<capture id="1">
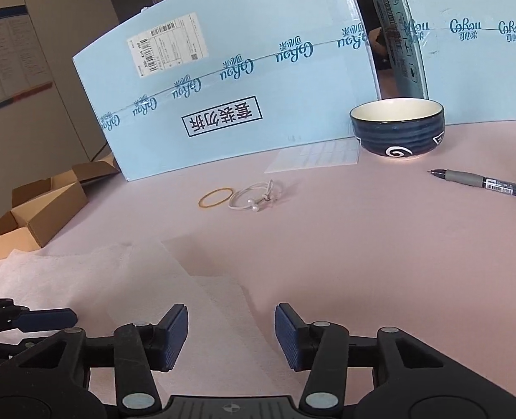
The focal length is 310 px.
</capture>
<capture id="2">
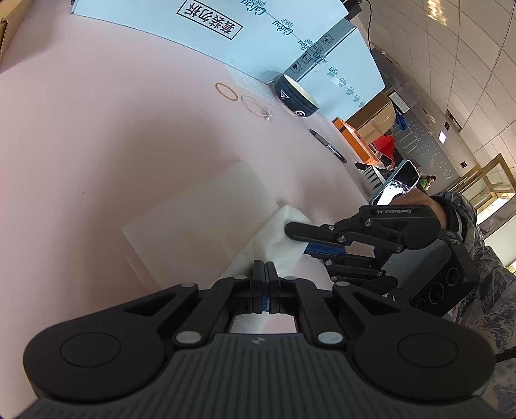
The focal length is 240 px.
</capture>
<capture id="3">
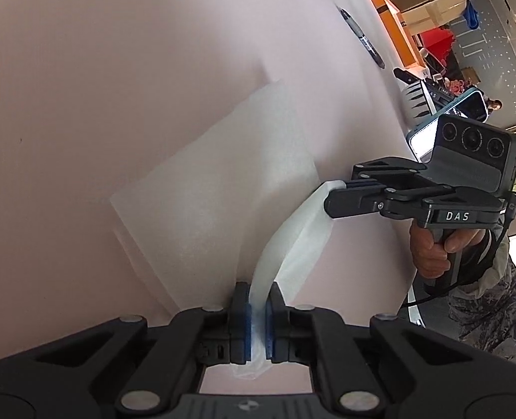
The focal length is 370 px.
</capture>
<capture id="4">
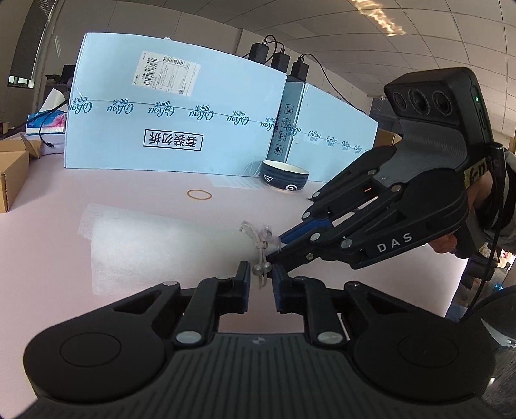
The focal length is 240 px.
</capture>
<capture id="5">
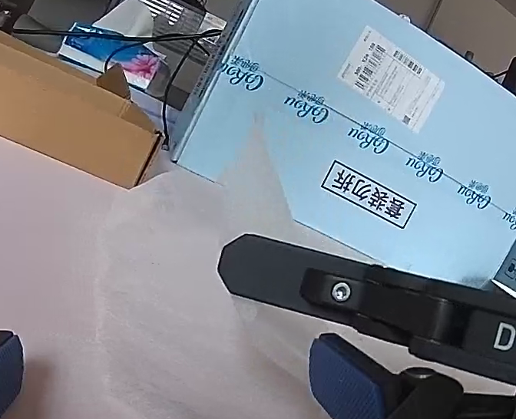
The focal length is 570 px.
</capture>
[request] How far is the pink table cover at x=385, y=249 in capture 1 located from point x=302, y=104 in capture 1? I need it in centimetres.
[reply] I'd say 28.0 centimetres.
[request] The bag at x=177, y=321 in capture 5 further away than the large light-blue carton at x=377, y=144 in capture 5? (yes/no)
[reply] no
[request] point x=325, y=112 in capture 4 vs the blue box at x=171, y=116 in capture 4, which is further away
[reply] That's point x=325, y=112 in capture 4.
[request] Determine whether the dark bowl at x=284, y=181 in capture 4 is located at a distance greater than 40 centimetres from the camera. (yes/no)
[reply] yes
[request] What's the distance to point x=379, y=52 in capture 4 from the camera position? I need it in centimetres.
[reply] Its depth is about 294.7 centimetres.
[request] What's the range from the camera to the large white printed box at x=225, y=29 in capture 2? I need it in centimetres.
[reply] The camera is 35.0 centimetres from the large white printed box at x=225, y=29 in capture 2.
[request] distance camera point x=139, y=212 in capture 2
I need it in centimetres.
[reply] Close to 13.4 centimetres.
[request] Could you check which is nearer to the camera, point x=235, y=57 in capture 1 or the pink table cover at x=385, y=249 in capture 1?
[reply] It's the pink table cover at x=385, y=249 in capture 1.
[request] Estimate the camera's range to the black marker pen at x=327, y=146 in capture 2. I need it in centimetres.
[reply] It's roughly 53.8 centimetres from the lens.
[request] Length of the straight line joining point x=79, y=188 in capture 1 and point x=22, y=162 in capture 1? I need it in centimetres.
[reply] roughly 153.2 centimetres
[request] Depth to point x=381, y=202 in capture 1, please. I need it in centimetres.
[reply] Somewhere near 26.2 centimetres.
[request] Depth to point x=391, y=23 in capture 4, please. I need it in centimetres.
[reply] Roughly 197.1 centimetres.
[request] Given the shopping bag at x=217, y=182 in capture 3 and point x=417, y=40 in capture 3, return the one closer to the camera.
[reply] It looks like the shopping bag at x=217, y=182 in capture 3 is nearer.
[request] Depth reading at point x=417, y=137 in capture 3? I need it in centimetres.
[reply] Point x=417, y=137 in capture 3 sits about 54.1 centimetres away.
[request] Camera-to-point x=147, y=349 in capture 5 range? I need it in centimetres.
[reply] Roughly 22.1 centimetres.
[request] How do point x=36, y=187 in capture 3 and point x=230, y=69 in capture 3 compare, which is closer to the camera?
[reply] Point x=36, y=187 in capture 3 is in front.
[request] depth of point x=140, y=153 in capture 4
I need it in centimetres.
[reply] Estimated at 44.6 centimetres.
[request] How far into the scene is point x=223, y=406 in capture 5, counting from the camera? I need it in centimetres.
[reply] 20.9 centimetres.
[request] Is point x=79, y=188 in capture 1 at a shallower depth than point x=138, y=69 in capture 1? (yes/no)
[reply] no
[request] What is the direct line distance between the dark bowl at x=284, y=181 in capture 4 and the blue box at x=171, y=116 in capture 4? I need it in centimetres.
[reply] Estimated: 27.8 centimetres.
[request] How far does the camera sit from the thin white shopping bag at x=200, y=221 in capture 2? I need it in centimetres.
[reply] Close to 16.5 centimetres.
